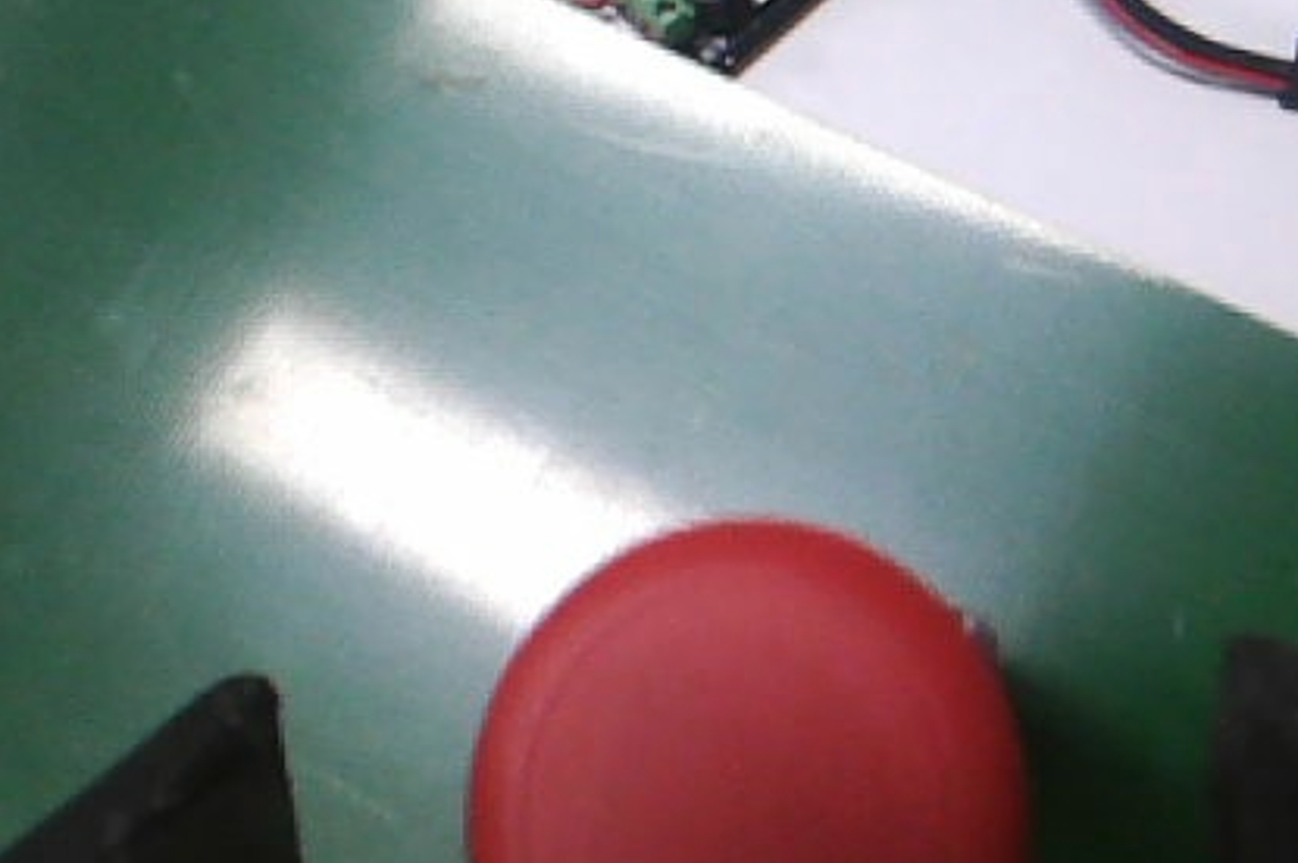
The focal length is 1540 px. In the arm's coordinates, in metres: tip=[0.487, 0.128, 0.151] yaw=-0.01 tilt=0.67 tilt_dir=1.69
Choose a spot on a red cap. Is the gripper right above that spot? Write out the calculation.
Red cap: at (752, 817)
Spot straight below the gripper: (773, 781)
Error right in the image ≈ 0.000 m
Error up in the image ≈ -0.003 m
Image right, in the arm's axes = (cos(yaw), sin(yaw)) = (cos(-0.01), sin(-0.01)) = (1.000, -0.010)
Image up, in the arm's axes = (-sin(yaw), cos(yaw)) = (0.010, 1.000)
Move = error right × image right + error up × image up = 0.000 × (1.000, -0.010) + (-0.003) × (0.010, 1.000) = (0.000, -0.003) m
Target = tip + move = (0.487, 0.128) + (0.000, -0.003) = (0.487, 0.125) m
Length of the move = √(0.000² + (-0.003)²) = 0.003 m
Lined up (within 0.02 m)? 0.003 < 0.02, so yes
